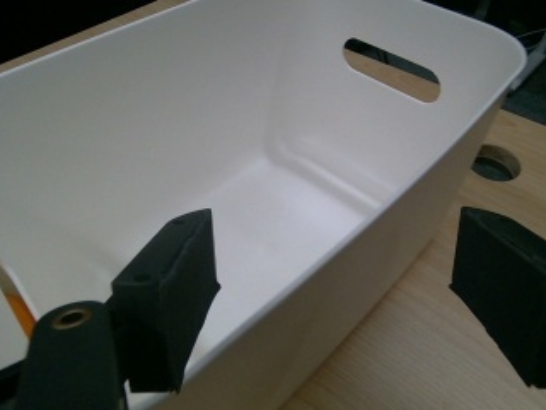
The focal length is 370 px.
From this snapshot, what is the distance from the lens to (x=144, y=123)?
26.5cm

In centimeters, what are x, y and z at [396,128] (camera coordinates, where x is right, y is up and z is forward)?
(9.5, 5.8, 27.6)

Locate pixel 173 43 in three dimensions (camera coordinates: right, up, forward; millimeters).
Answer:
(-66, 108, 254)

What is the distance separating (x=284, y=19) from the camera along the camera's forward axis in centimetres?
29.6

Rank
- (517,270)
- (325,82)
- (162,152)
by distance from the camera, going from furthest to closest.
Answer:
(325,82), (162,152), (517,270)

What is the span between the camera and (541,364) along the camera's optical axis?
6.4cm

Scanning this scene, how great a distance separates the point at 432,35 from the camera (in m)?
0.23

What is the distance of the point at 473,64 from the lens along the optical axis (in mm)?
217

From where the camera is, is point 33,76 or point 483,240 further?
point 33,76

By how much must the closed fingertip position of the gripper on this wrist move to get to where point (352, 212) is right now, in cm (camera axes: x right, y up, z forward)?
(4.7, 0.0, 18.8)

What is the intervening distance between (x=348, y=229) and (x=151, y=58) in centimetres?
18.5

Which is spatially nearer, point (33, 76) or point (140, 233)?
point (33, 76)

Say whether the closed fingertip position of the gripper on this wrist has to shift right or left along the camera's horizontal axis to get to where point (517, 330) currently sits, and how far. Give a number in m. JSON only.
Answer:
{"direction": "right", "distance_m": 0.030}

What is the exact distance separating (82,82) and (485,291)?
239mm

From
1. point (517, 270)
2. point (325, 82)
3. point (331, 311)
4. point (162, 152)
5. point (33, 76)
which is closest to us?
point (517, 270)

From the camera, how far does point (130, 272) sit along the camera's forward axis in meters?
0.07

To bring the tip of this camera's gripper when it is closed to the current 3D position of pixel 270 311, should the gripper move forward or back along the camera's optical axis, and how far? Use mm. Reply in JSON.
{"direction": "back", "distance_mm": 18}

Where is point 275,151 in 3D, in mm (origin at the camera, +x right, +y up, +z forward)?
(3, 49, 339)

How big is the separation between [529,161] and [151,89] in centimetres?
33.2

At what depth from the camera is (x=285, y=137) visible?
33.8 cm

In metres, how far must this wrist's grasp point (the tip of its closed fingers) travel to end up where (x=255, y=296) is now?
0.16

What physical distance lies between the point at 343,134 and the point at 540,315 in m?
0.26

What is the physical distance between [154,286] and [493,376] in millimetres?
239

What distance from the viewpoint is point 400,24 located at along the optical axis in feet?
0.79

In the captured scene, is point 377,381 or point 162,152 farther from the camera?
point 162,152

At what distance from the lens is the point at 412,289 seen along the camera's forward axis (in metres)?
0.26
